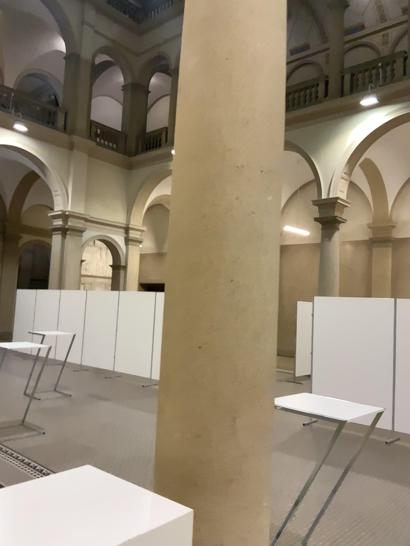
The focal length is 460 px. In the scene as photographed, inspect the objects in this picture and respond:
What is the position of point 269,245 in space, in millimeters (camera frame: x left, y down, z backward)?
(-286, -96, -2012)

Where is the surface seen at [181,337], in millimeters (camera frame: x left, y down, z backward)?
(96, 296, -1932)

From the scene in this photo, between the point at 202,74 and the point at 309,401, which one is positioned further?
the point at 309,401

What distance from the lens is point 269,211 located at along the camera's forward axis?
2.03m

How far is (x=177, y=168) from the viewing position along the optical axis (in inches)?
81.8

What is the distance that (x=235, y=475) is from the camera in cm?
184

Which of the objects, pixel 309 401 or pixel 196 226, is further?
pixel 309 401

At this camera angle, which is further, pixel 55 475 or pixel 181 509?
pixel 55 475

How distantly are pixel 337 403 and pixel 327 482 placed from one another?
1.93m

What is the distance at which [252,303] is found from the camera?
1928 mm

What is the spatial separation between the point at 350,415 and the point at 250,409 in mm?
1206

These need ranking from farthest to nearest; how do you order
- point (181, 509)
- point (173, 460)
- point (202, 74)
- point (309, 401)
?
point (309, 401)
point (202, 74)
point (173, 460)
point (181, 509)

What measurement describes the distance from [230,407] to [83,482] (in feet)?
2.04

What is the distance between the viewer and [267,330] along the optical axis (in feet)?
6.53

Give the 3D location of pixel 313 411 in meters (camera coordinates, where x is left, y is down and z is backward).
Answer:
(-0.67, 0.88, -2.79)

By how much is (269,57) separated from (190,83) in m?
0.37

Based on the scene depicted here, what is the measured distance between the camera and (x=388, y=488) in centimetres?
441

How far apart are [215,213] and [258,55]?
0.74 meters

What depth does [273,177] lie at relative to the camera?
2055 millimetres

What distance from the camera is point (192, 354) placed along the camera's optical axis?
1.90 m

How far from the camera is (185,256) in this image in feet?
6.41

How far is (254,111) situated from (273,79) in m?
0.22

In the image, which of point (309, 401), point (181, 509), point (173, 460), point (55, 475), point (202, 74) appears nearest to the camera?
point (181, 509)
